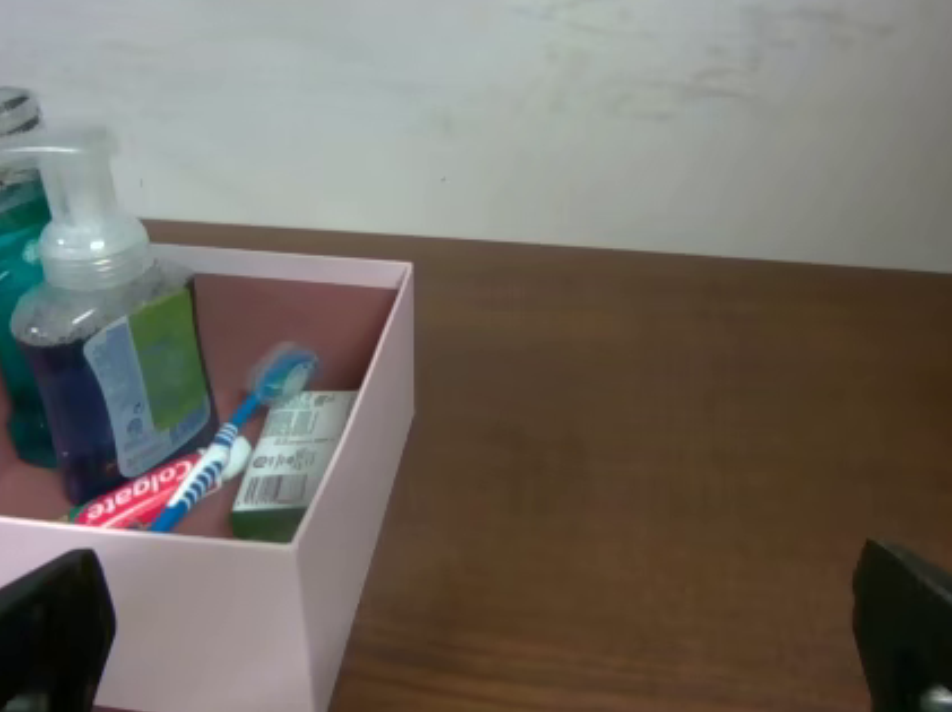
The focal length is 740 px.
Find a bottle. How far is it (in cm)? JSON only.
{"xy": [102, 324], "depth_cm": 30.2}
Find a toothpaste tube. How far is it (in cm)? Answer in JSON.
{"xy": [130, 507], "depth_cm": 32.0}
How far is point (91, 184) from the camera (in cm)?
29.5
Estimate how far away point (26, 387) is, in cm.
34.0
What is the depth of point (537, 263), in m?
0.59
